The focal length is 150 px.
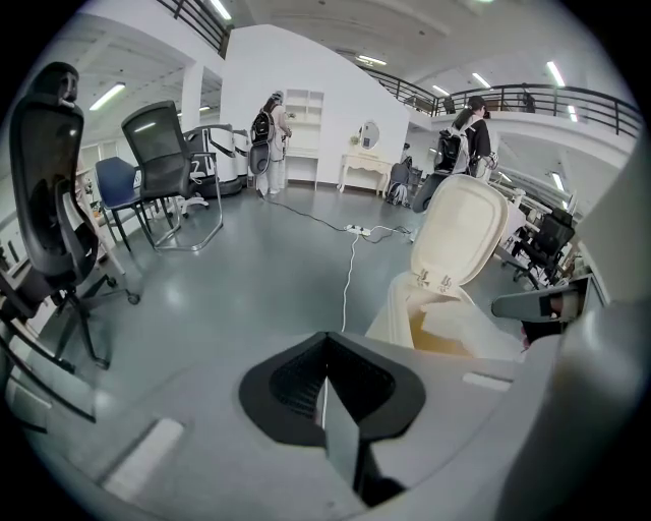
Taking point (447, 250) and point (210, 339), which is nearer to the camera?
point (447, 250)

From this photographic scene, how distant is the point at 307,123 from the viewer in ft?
7.92

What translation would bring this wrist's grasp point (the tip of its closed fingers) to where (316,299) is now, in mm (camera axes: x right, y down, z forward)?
(-50, 150, 636)

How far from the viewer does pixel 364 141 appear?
2.74 metres

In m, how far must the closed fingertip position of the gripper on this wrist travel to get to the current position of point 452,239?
0.32

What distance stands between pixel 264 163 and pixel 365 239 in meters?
1.71

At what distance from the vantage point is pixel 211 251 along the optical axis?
942 millimetres

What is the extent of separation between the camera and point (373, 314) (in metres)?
0.70

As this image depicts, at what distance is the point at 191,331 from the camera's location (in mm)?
496

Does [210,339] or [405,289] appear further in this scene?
[210,339]

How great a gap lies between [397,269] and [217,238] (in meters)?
1.41

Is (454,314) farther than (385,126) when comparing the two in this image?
No

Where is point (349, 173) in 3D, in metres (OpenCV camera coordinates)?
(0.547, -1.936, 3.210)

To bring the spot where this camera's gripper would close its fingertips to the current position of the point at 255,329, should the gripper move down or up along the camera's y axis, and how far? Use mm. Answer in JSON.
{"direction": "down", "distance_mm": 240}

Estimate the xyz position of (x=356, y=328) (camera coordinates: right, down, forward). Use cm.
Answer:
(13.8, 30.8, 63.9)

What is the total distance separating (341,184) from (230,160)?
86.06 inches

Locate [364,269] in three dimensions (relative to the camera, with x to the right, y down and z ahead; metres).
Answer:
(0.259, 0.069, 0.993)

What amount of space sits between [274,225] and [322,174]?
2363mm

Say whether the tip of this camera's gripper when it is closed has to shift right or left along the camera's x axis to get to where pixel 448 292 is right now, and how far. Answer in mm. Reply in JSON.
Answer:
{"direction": "right", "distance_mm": 288}

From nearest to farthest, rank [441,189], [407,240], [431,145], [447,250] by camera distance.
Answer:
[441,189]
[447,250]
[407,240]
[431,145]

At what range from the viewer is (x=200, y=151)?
58.34 inches

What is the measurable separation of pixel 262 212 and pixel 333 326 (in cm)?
146.5

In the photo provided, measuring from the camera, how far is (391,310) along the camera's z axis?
26.1 centimetres

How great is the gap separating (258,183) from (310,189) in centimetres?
107.1

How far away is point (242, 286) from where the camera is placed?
0.75m

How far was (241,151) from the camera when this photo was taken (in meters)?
2.23

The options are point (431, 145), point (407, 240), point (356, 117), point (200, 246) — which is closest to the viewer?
point (200, 246)
